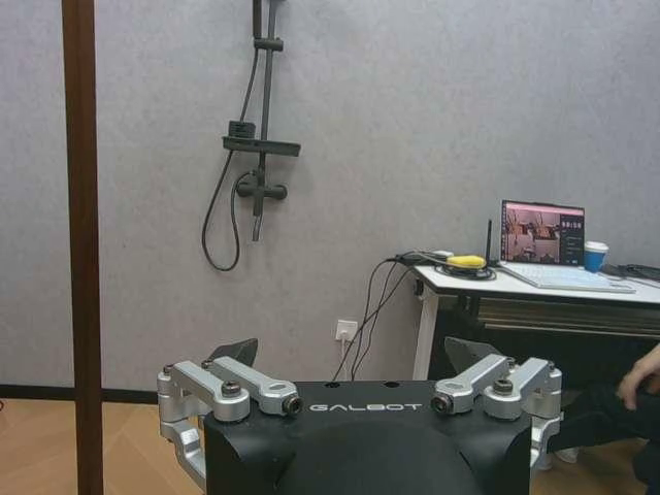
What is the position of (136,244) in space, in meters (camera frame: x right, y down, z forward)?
(-0.773, -0.033, 1.604)

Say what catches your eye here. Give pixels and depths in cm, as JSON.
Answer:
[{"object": "post", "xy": [81, 248], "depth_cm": 79.8}]

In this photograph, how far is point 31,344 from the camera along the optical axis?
165.4 cm

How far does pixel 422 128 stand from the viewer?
158.8 cm

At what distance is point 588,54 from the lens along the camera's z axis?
157.1 cm

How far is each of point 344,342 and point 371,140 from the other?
0.84 meters

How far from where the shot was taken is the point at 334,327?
5.631 feet

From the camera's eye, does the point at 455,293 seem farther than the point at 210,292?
No

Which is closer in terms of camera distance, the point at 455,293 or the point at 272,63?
the point at 455,293

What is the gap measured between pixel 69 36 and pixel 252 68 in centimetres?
86.9

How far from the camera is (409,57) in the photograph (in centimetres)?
153.7

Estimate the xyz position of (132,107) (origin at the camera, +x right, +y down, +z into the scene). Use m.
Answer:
(-0.747, -0.545, 1.512)

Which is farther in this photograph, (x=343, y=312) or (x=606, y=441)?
(x=343, y=312)

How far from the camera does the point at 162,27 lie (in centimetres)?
146.6

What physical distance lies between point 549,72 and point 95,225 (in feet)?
5.46

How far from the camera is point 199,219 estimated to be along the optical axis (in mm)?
1600

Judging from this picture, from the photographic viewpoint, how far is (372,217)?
1641mm

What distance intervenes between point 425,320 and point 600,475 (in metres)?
0.90
